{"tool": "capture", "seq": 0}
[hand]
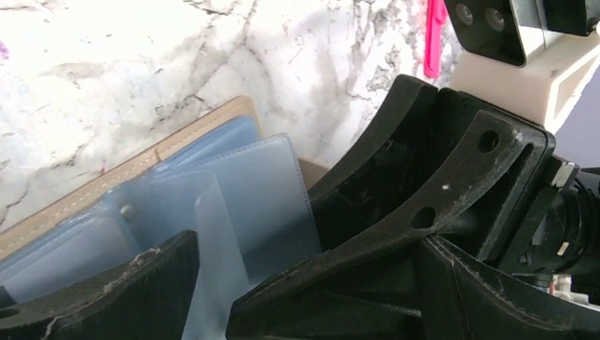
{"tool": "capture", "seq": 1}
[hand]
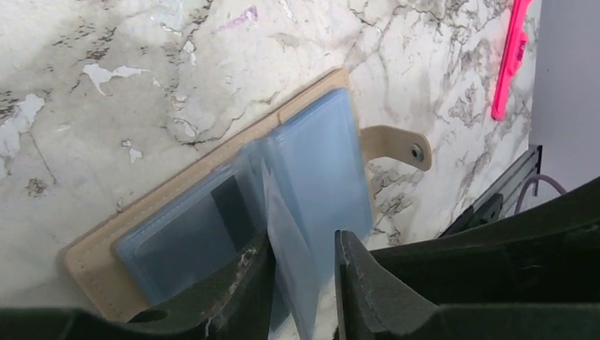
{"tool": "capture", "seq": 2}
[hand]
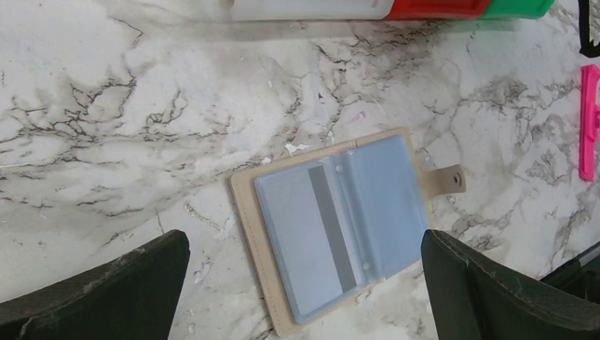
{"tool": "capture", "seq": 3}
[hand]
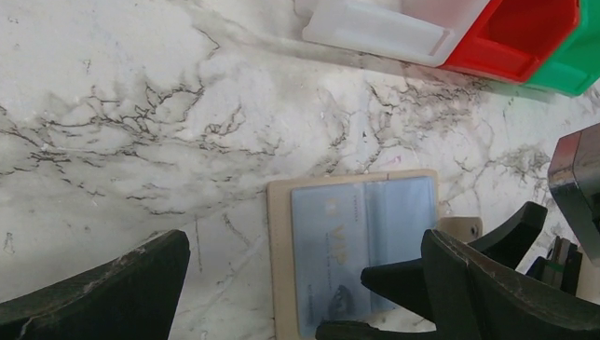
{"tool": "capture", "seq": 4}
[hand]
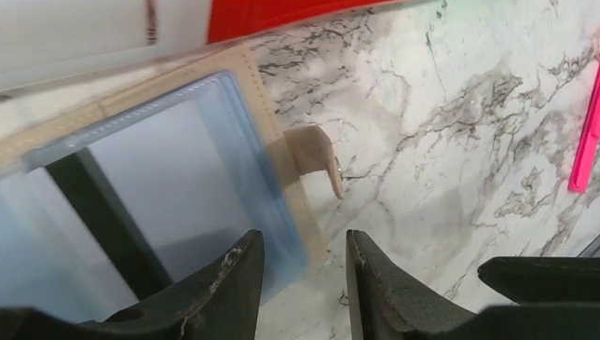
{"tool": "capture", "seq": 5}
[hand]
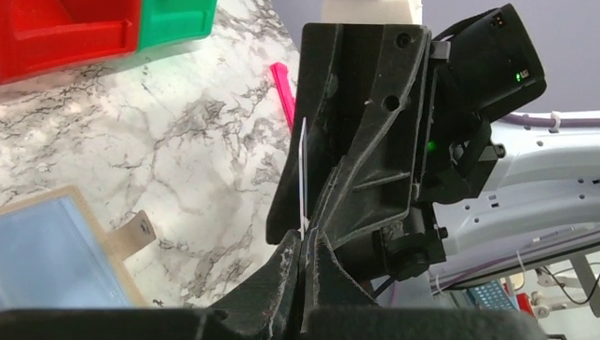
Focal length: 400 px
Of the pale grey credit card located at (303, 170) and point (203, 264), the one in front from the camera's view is the pale grey credit card located at (303, 170).
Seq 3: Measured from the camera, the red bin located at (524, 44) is 34.7 centimetres away.
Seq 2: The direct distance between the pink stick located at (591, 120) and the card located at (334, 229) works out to 43.8 centimetres.
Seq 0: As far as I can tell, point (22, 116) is 12.6 centimetres from the camera.
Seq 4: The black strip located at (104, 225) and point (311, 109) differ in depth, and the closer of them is the black strip located at (104, 225).
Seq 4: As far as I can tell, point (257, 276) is 12.9 centimetres from the camera.
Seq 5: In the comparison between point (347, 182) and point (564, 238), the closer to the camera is point (347, 182).
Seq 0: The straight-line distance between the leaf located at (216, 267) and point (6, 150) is 8.0 centimetres.
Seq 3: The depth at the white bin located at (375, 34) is 25.1 centimetres.
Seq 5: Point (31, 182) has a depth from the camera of 26.6 centimetres.
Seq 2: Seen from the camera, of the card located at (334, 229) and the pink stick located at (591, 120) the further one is the pink stick.
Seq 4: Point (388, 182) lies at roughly 22.2 centimetres from the camera.
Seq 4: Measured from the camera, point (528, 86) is 29.2 centimetres away.
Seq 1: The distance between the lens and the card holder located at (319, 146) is 20.0 centimetres.
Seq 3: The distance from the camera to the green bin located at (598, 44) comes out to 39.2 centimetres.
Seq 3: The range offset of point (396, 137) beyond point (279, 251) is 6.1 centimetres.
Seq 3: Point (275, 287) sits 24.7 centimetres from the camera.
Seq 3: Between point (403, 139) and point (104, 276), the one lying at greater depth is point (403, 139).
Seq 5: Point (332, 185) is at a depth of 17.9 centimetres.
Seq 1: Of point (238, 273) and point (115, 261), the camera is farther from point (115, 261).
